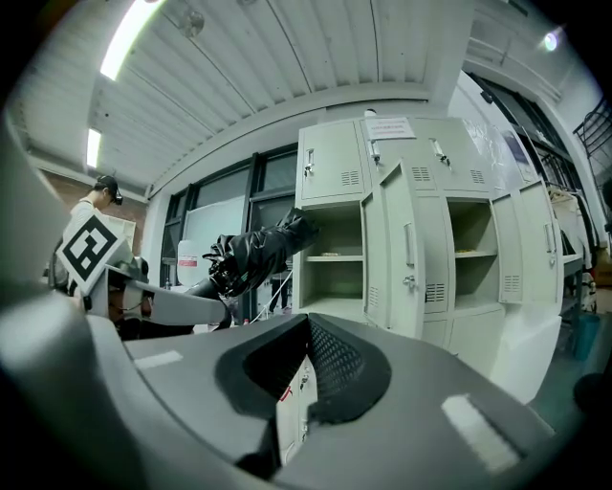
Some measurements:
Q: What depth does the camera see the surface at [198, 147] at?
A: 1.80 m
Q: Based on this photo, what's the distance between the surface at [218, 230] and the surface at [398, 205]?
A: 2.17 m
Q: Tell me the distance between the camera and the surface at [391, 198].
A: 0.34 m
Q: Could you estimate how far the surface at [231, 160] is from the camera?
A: 1.86 m
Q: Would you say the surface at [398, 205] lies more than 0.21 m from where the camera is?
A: yep
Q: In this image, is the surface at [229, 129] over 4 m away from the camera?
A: nope
